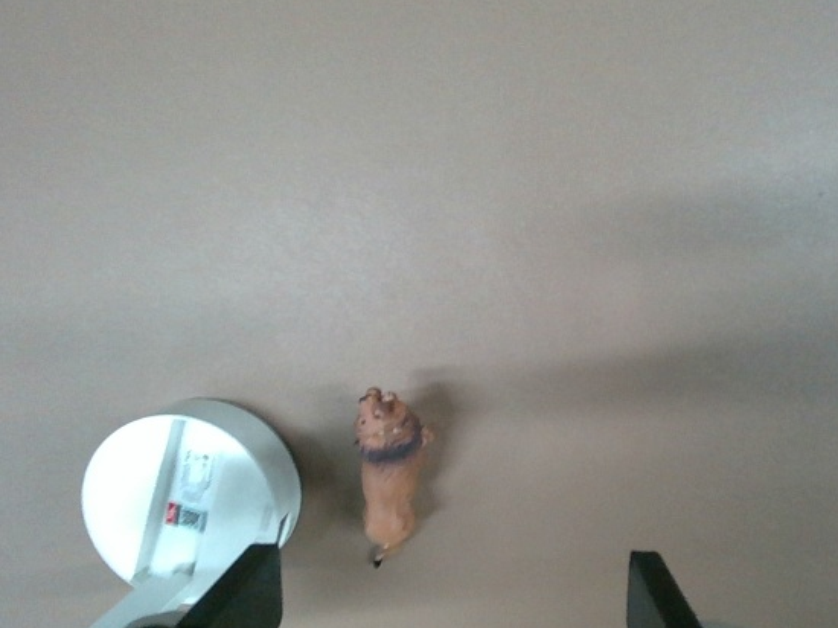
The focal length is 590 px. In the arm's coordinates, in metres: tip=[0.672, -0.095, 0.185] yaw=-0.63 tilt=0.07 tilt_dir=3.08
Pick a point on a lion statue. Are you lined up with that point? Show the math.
Lion statue: pixel (390, 479)
Spot straight below the gripper: (494, 422)
Gap right in the picture ≈ -0.050 m
Gap up in the picture ≈ -0.016 m
Picture right, in the arm's axes = (cos(yaw), sin(yaw)) = (cos(-0.63), sin(-0.63)) = (0.808, -0.589)
Picture up, in the arm's axes = (-sin(yaw), cos(yaw)) = (0.589, 0.808)
Move = gap right × picture right + gap up × picture up = -0.050 × (0.808, -0.589) + (-0.016) × (0.589, 0.808) = (-0.050, 0.017) m
Target = tip + move = (0.672, -0.095) + (-0.050, 0.017) = (0.622, -0.078) m
Distance to move = √((-0.050)² + 0.017²) = 0.053 m
Lined up (within 0.02 m)? 0.053 ≥ 0.02, so no
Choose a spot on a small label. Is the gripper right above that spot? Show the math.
Small label: pixel (183, 488)
Spot straight below the gripper: (494, 422)
Gap right in the picture ≈ -0.180 m
Gap up in the picture ≈ -0.032 m
Picture right, in the arm's axes = (cos(yaw), sin(yaw)) = (cos(-0.63), sin(-0.63)) = (0.808, -0.589)
Picture up, in the arm's axes = (-sin(yaw), cos(yaw)) = (0.589, 0.808)
Move = gap right × picture right + gap up × picture up = -0.180 × (0.808, -0.589) + (-0.032) × (0.589, 0.808) = (-0.164, 0.080) m
Target = tip + move = (0.672, -0.095) + (-0.164, 0.080) = (0.508, -0.015) m
Distance to move = √((-0.164)² + 0.080²) = 0.182 m
Lined up (within 0.02 m)? 0.182 ≥ 0.02, so no
